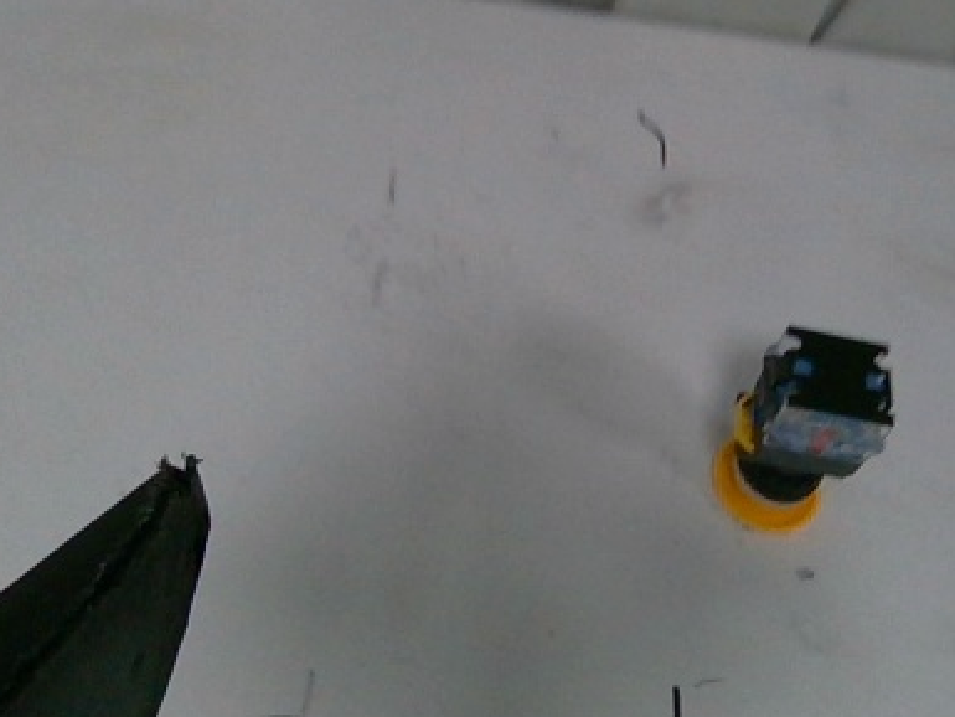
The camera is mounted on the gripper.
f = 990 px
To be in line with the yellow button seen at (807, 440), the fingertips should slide 8 centimetres right.
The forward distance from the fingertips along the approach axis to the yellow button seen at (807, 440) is 15 centimetres.
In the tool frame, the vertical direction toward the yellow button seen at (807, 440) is down.
